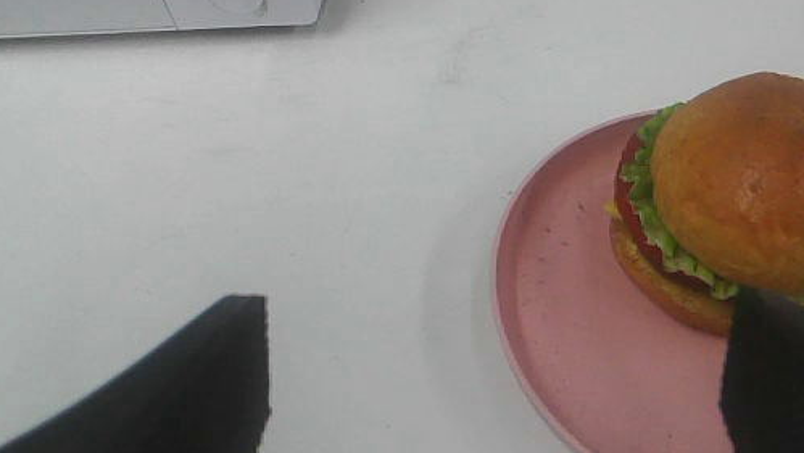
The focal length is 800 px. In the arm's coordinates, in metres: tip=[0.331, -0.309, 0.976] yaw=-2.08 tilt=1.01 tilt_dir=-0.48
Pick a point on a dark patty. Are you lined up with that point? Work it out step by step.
Dark patty: pixel (762, 197)
Where the gripper would land if lowered vertically: below the image
Offset right in the image ≈ 0.101 m
Offset up in the image ≈ 0.123 m
Image right, in the arm's axes = (cos(yaw), sin(yaw)) = (cos(-2.08), sin(-2.08)) = (-0.487, -0.873)
Image up, in the arm's axes = (-sin(yaw), cos(yaw)) = (0.873, -0.487)
Move = offset right × image right + offset up × image up = 0.101 × (-0.487, -0.873) + 0.123 × (0.873, -0.487) = (0.058, -0.148) m
Goal = tip + move = (0.331, -0.309) + (0.058, -0.148) = (0.389, -0.457) m
Length of the move = √(0.058² + (-0.148)²) = 0.159 m
Lined up (within 0.02 m)? 0.159 ≥ 0.02, so no
